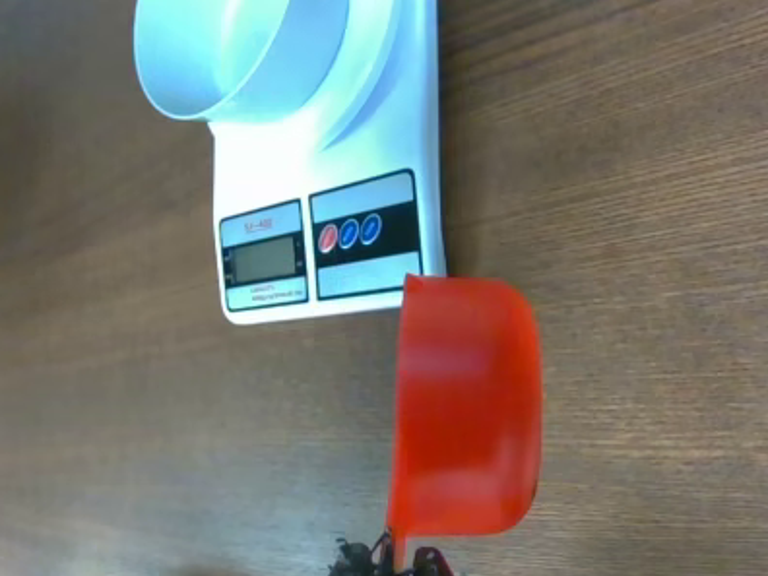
The real width of the scoop located at 466,472 is roughly 1 in.
